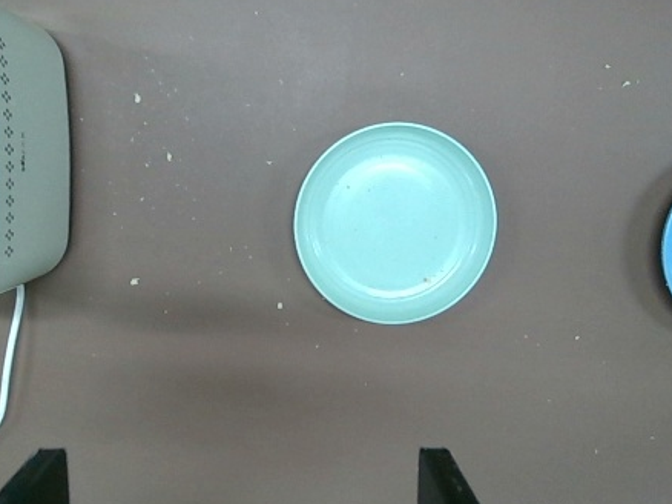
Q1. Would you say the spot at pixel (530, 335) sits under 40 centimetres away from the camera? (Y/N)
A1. N.

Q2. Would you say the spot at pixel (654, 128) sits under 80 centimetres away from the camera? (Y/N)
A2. Y.

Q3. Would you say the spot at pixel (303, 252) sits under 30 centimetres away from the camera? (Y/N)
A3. N.

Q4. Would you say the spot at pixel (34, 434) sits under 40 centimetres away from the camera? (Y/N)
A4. N.

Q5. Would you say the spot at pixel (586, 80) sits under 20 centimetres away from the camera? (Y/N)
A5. N.

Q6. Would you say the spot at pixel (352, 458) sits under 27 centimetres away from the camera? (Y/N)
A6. N.

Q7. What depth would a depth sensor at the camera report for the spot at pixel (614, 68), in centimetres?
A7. 60.7

